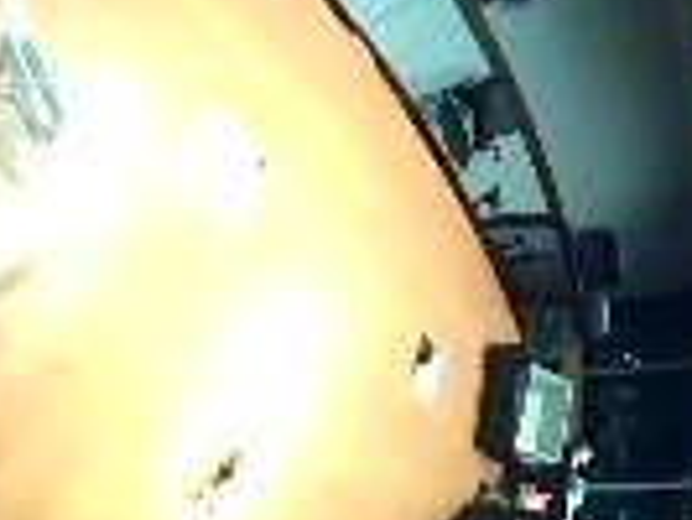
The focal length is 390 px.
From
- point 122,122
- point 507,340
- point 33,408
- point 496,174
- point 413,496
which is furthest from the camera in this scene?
point 496,174

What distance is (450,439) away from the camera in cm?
115.5

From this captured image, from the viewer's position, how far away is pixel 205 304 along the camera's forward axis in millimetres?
537

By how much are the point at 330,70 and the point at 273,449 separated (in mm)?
880

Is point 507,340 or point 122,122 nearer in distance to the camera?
point 122,122

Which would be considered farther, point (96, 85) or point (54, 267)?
point (96, 85)

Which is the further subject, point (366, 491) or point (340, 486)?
point (366, 491)

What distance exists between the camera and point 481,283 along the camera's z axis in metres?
1.525

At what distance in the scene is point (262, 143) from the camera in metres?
0.688

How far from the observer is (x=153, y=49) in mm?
513

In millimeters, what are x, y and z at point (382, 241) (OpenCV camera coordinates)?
(91, -44, 973)

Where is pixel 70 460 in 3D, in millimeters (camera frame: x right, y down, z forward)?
(-304, 248, 346)

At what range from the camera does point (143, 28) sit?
1.639 ft

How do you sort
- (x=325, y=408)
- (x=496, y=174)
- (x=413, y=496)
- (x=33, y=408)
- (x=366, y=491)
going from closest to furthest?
(x=33, y=408) → (x=325, y=408) → (x=366, y=491) → (x=413, y=496) → (x=496, y=174)

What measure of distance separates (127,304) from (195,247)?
13.8 centimetres

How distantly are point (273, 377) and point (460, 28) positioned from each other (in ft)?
8.253

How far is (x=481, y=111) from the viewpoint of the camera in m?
2.585

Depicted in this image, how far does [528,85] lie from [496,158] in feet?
1.751

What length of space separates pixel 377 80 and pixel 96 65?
0.899 m

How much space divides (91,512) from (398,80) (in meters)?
2.916

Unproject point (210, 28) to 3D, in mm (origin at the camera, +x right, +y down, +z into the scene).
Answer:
(-234, -443, 626)

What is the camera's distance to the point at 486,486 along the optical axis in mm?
1346

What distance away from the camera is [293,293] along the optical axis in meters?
0.693
